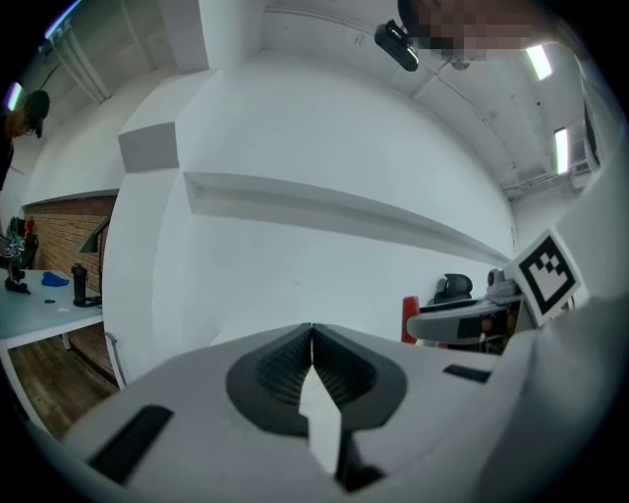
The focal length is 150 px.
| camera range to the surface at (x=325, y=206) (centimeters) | 79.8 |
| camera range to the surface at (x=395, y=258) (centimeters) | 87.4 |
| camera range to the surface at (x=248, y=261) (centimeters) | 67.5 |
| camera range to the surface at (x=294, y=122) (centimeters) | 63.5 |
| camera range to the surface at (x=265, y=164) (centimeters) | 58.2 |
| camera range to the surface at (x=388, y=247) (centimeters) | 86.9 |
